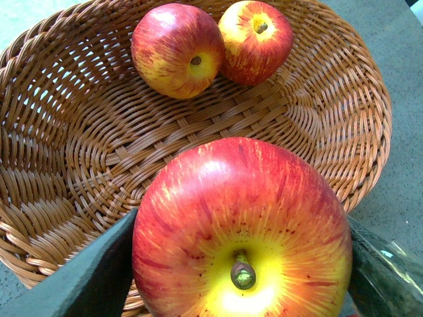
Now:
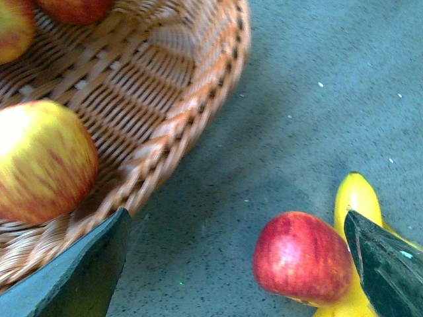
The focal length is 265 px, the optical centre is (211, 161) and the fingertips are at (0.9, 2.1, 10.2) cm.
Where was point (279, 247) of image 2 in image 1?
out of view
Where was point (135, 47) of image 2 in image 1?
[274, 117]
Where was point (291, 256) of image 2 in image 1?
out of view
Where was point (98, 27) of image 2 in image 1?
[251, 89]
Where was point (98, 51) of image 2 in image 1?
[244, 110]
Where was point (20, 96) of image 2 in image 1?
[176, 125]
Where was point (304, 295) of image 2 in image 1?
out of view
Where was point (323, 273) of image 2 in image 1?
out of view
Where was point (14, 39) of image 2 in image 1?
[204, 84]
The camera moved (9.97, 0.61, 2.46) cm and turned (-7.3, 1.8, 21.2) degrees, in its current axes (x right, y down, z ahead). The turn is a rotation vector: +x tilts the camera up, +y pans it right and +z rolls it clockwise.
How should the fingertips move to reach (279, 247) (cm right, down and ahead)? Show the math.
Match in image 1: out of view, so can't triangulate
Estimated depth: about 18.5 cm
Right of the camera = (x - centre x) * depth / focal length = (279 - 211) * 18.5 / 265 = 4.7 cm
Down from the camera = (y - centre y) * depth / focal length = (247 - 161) * 18.5 / 265 = 6.0 cm
From the fingertips = (right, down, depth) - fingertips = (4.7, 6.0, 18.5) - (0.9, 2.1, 10.2) = (3.8, 3.9, 8.3) cm
If I closed now, would that point be between the fingertips? no
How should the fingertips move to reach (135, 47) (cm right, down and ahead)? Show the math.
Match in image 1: (274, 117)
Lens distortion: small
With the camera's turn undone = (274, 117) rotated by (7.3, -1.8, -21.2) degrees = (240, 63)
Parallax in x = 240 - 135 = 105 px
Pixels from centre = 240 - 211 = 29 px
Depth = (focal length * move right - pixels from centre * move ahead) / parallax = (265 * 9.97 - 29 * 2.46) / 105 = (2642.05 - 71.34) / 105 = 2570.71 / 105 = 24.5 cm
Right of the camera = (x - centre x) * depth / focal length = (135 - 211) * 24.5 / 265 = -7.0 cm
Down from the camera = (y - centre y) * depth / focal length = (47 - 161) * 24.5 / 265 = -10.5 cm
From the fingertips = (right, down, depth) - fingertips = (-7.0, -10.5, 24.5) - (0.9, 2.1, 10.2) = (-7.9, -12.6, 14.3) cm
If I closed now, would that point be between the fingertips? no
